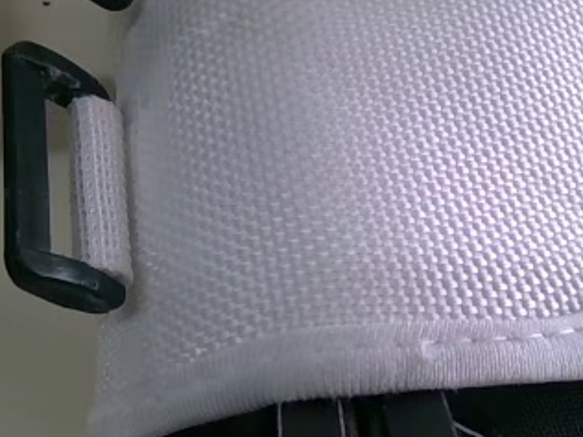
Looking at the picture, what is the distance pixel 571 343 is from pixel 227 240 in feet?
0.134

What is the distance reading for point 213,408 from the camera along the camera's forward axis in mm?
75

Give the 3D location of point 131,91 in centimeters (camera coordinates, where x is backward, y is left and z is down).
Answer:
(-10.8, 2.4, -1.9)

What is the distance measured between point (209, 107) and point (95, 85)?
0.071 ft

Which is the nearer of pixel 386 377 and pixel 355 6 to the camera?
pixel 386 377

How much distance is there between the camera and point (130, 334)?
89 mm

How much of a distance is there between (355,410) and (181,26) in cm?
6.3

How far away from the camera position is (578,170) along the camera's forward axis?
0.093 m

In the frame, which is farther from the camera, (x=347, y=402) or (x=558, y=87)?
(x=558, y=87)

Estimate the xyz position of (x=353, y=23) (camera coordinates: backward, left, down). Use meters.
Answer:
(-0.099, -0.008, -0.026)

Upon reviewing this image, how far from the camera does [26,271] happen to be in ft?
0.292

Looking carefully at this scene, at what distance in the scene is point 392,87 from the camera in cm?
9.4

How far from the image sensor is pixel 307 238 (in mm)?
83

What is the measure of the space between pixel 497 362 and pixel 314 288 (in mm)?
21

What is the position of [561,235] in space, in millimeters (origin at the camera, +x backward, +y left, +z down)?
(-87, -32, 2)

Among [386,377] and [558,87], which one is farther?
[558,87]

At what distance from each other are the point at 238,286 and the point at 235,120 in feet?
0.079

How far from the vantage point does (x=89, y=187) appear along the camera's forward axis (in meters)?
0.095

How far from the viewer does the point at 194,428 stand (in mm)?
79

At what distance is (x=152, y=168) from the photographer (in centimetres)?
9.8
